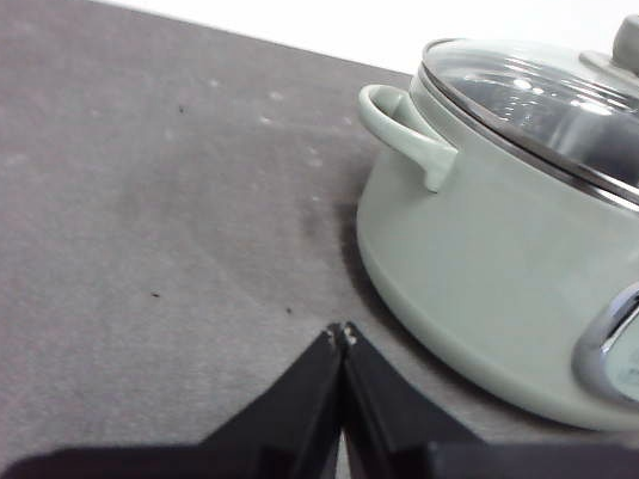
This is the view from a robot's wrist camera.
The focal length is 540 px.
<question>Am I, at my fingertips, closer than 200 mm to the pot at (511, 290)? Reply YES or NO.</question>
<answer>YES</answer>
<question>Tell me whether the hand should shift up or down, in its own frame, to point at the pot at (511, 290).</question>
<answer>down</answer>
